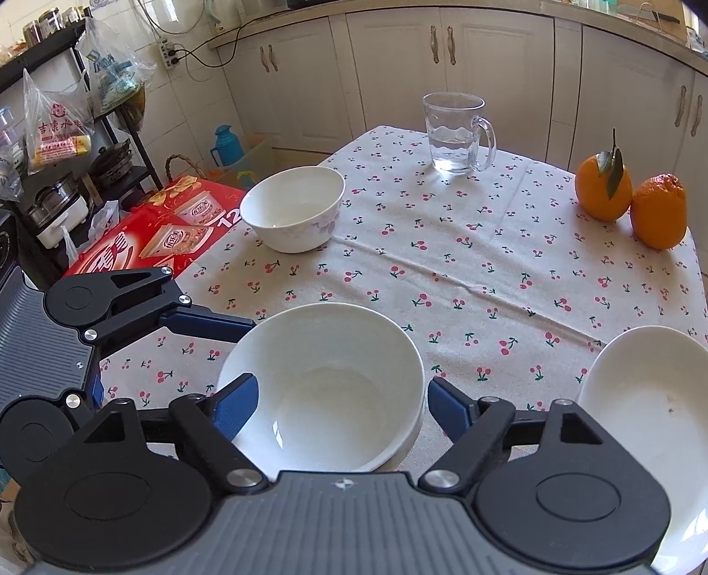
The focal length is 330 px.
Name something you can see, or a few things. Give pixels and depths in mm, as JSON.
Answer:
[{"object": "red box", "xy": [153, 238], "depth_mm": 482}]

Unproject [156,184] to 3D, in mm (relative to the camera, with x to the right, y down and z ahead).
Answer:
(-801, -431, 1157)

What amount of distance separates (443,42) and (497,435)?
1196 mm

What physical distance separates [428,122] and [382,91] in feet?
3.10

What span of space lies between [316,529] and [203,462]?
1.23 inches

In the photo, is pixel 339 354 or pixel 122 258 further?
pixel 122 258

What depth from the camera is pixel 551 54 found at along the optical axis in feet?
2.26

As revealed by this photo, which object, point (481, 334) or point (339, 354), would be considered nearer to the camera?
point (339, 354)

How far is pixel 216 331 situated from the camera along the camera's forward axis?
17.8 cm

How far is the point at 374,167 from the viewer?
1.473ft

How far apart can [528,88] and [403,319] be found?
1.00 meters

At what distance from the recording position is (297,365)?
18.4 cm

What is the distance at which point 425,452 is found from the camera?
0.639 ft

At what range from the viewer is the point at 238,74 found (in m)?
1.44

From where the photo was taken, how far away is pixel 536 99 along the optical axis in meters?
0.83

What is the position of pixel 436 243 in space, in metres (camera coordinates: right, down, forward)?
(0.082, -0.044, 0.328)

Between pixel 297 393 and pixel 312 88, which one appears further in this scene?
pixel 312 88

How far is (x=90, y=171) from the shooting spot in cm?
102.0
